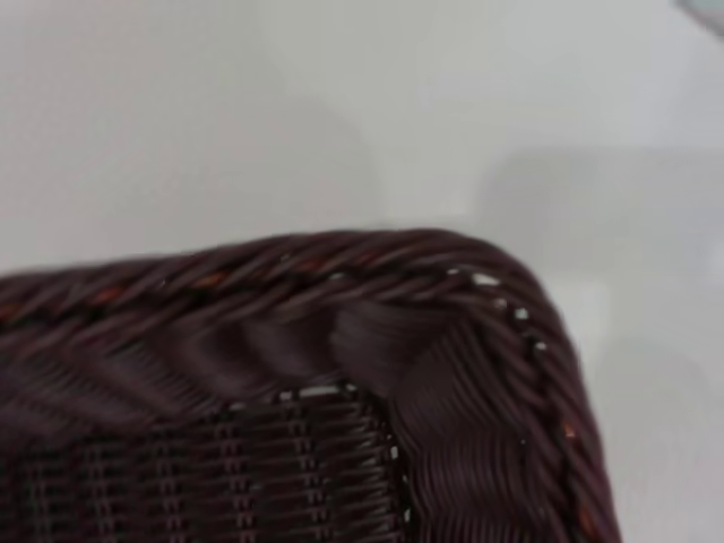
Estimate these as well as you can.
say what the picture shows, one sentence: A close-up of the corner of a dark brown woven basket with a braided rim, on a plain pale surface.
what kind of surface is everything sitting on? A smooth, plain off-white surface, likely a tabletop.
Distance, the white table at pixel [226, 114] to point [321, 455]? About 0.150 m.
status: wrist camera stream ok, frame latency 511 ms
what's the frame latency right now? Frame latency is 511 ms.
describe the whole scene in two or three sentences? A dark brown wicker-style basket fills the lower left of the view, with its braided rim and woven inside visible. The part of it in view looks empty. Around it is a smooth whitish surface with soft shadows, and a bit of something pale pokes in at the top right corner.
how far away is the white table at pixel [226, 114] from the camera in this shot About 0.299 m.
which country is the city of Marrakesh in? Marrakesh is in Morocco.
please estimate depth for point [691, 167] About 0.315 m.
